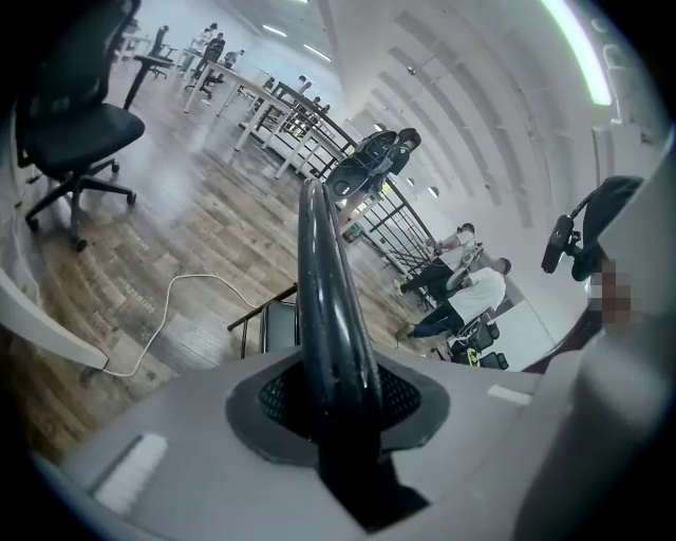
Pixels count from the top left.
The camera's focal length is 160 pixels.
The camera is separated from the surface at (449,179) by 4.72m.
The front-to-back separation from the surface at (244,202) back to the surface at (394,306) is 0.96m.
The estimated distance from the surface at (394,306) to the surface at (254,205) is 2.08m.
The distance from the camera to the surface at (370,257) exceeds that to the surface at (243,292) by 1.74m.
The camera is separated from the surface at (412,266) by 3.42m.
